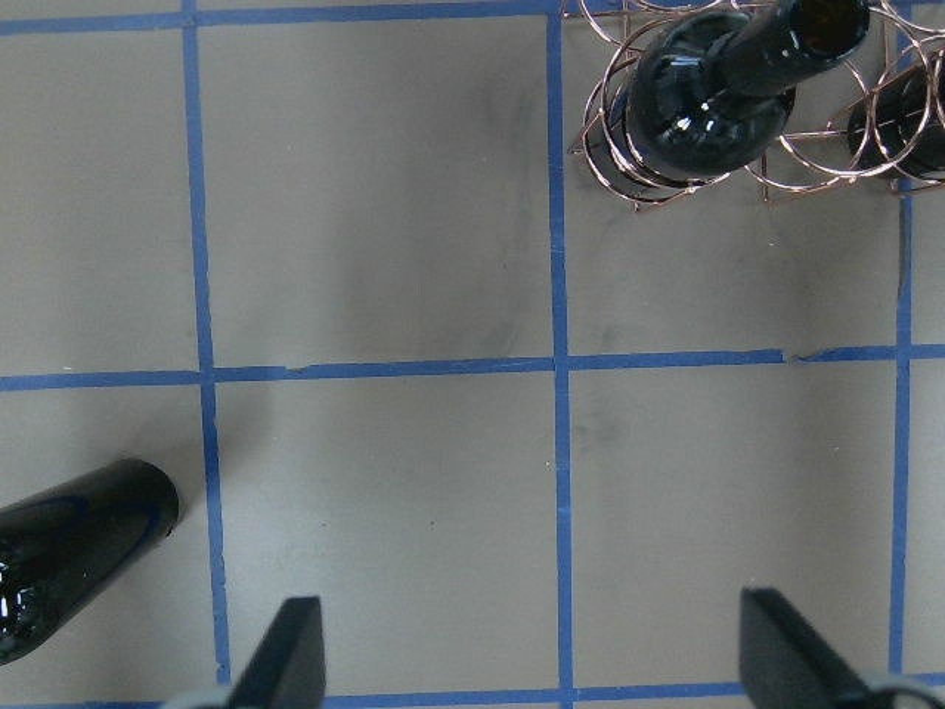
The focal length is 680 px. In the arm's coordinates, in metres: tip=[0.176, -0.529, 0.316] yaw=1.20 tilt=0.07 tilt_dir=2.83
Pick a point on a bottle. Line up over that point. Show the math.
Bottle: pixel (70, 538)
Where the gripper would land: (497, 430)
Gap right in the image ≈ -0.225 m
Gap up in the image ≈ -0.037 m
Image right, in the arm's axes = (cos(yaw), sin(yaw)) = (cos(1.20), sin(1.20)) = (0.362, 0.932)
Image up, in the arm's axes = (-sin(yaw), cos(yaw)) = (-0.932, 0.362)
Move = gap right × image right + gap up × image up = -0.225 × (0.362, 0.932) + (-0.037) × (-0.932, 0.362) = (-0.047, -0.223) m
Goal = tip + move = (0.176, -0.529) + (-0.047, -0.223) = (0.129, -0.752) m
Length of the move = √((-0.047)² + (-0.223)²) = 0.228 m
Already lined up (within 0.02 m)? 0.228 ≥ 0.02, so no
